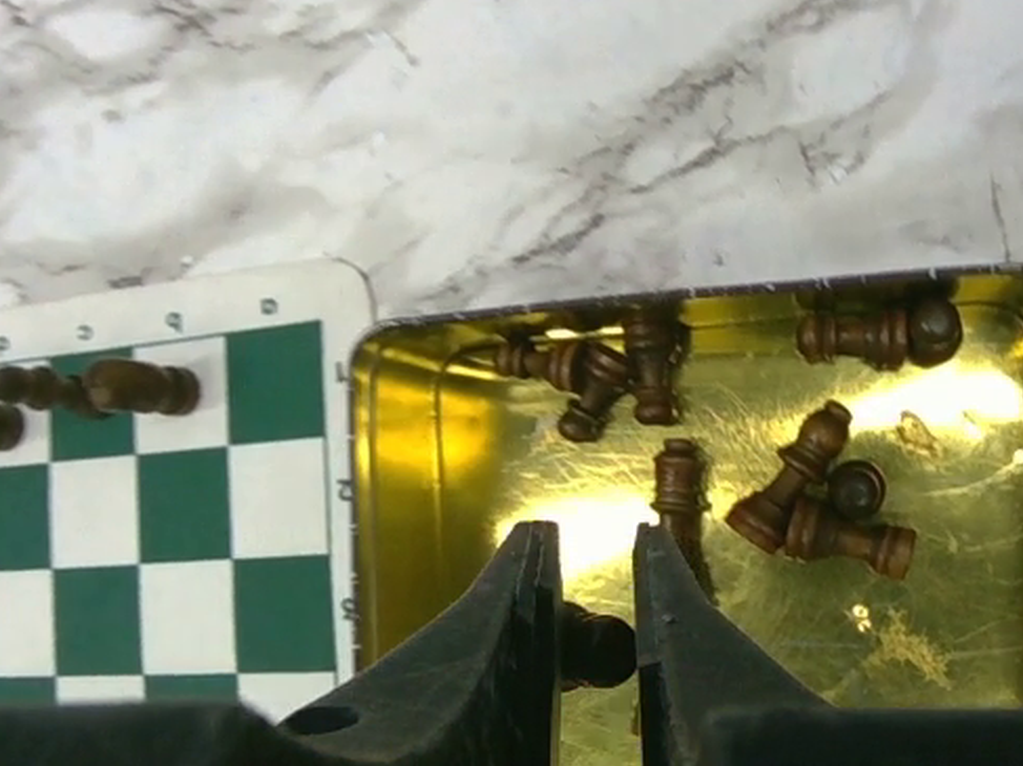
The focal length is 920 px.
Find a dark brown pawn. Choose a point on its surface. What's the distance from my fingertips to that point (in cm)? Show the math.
Where the fingertips would meet: pixel (600, 543), depth ≈ 14.9 cm
Dark brown pawn: pixel (761, 511), depth ≈ 23.6 cm
Forward = object depth - fingertip depth = 23.6 - 14.9 = 8.7 cm
Right of the fingertips ≈ 3.8 cm
Down from the fingertips ≈ 0.3 cm
Total distance = √(forward² + right² + down²) = √(8.7² + 3.8² + 0.3²) = 9.5 cm
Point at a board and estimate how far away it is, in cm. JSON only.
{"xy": [106, 563], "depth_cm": 30.9}
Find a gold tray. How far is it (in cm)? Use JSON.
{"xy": [977, 632], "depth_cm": 23.6}
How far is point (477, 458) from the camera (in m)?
0.274
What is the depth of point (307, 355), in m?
0.293
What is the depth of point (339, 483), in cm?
28.8
